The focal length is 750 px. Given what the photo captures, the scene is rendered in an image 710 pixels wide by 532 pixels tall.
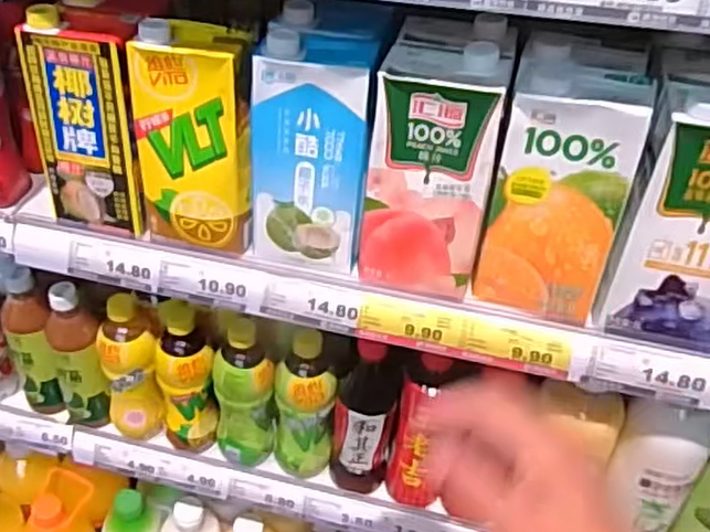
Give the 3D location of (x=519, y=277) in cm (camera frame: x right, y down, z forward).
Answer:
(13.2, 0.9, 63.0)

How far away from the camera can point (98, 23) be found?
0.585 metres

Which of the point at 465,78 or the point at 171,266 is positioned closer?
the point at 465,78

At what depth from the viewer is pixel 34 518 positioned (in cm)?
93.4

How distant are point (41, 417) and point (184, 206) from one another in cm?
42.1

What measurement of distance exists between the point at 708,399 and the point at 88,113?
551 millimetres

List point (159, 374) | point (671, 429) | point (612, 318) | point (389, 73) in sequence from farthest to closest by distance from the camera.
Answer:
point (159, 374) > point (671, 429) > point (612, 318) > point (389, 73)

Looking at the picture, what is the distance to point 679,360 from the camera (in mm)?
623

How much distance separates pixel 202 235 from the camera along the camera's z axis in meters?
0.656

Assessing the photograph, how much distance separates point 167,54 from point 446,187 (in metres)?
0.241

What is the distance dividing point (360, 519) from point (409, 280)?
34.0 cm

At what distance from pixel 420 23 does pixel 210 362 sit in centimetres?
40.3

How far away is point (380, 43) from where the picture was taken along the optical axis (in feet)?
1.940

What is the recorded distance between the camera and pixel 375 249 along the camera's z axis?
63.6cm

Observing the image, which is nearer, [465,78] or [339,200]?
[465,78]

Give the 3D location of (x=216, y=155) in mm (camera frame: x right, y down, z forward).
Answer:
(-115, -92, 610)

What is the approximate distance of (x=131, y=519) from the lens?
38.94 inches

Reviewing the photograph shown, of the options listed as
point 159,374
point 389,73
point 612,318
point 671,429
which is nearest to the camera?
point 389,73

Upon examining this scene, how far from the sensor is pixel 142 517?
99.3cm

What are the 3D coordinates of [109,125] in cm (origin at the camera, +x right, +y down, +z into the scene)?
(-20.8, -12.0, 61.4)

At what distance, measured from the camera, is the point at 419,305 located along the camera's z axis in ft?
2.122

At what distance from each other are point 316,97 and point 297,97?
15mm
